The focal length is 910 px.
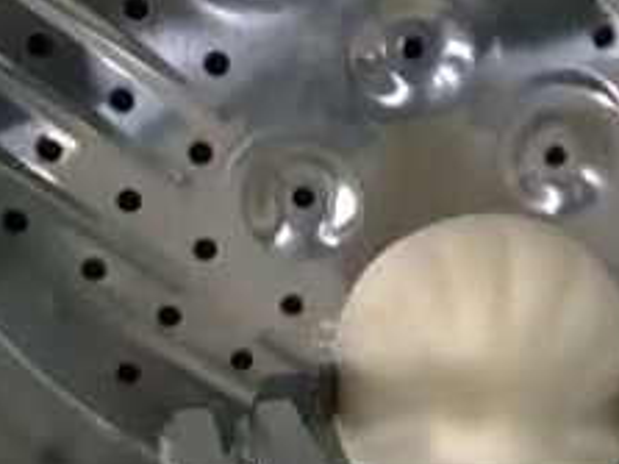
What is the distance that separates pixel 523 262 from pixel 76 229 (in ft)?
0.409

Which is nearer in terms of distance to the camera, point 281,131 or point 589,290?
point 589,290

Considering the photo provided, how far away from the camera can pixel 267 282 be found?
0.879 ft

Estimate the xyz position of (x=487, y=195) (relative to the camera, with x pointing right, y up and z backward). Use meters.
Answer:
(0.051, 0.010, -0.253)

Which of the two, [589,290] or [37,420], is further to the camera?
[37,420]

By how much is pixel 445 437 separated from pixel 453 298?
3.5 centimetres

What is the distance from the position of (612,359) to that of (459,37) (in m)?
0.094

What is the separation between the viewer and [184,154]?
0.256 m

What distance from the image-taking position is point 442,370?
0.228 meters

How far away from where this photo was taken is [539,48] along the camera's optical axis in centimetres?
24.0

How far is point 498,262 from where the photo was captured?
0.751 feet

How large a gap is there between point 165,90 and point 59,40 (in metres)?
0.029

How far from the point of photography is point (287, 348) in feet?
0.899

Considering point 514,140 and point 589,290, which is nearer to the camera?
point 589,290

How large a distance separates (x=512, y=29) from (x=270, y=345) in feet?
0.378

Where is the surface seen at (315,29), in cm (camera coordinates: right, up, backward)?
(0.2, 5.4, -24.2)

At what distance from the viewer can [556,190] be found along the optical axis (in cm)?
25.2

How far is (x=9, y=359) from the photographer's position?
27.0 cm

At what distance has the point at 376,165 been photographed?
0.253 metres

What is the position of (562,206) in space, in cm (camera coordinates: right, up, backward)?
(7.3, 0.7, -25.4)

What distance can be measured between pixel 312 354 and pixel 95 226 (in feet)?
0.235
